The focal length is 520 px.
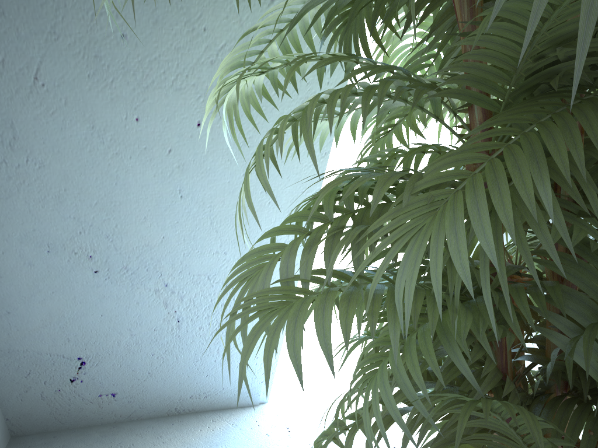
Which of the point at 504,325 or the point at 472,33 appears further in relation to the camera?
the point at 504,325

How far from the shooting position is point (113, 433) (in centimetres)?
222

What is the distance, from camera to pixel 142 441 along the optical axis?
2.15 m

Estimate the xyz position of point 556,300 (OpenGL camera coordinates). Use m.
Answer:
(0.26, -0.08, -0.53)

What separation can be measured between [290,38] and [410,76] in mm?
268

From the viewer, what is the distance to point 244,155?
5.03 feet

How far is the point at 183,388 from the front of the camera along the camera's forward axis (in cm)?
226

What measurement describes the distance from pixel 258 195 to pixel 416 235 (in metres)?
1.24

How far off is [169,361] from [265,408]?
23.5 inches

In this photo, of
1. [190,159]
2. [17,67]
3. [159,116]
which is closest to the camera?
[17,67]

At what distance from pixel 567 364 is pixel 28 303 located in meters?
1.67

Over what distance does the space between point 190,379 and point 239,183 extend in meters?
1.06

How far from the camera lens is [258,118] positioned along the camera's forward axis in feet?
4.79

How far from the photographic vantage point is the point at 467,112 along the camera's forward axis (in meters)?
0.64

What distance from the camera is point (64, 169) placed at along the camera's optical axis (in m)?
1.42

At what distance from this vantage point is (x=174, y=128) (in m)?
1.42

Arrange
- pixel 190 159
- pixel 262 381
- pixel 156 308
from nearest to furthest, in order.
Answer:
pixel 190 159
pixel 156 308
pixel 262 381

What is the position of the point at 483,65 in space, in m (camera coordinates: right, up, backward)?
(0.18, 0.15, -0.50)

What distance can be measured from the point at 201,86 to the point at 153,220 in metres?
0.47

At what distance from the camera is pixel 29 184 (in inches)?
56.1

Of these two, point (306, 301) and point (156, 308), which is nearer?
point (306, 301)

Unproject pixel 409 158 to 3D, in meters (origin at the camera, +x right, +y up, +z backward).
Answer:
(0.16, 0.10, -0.76)
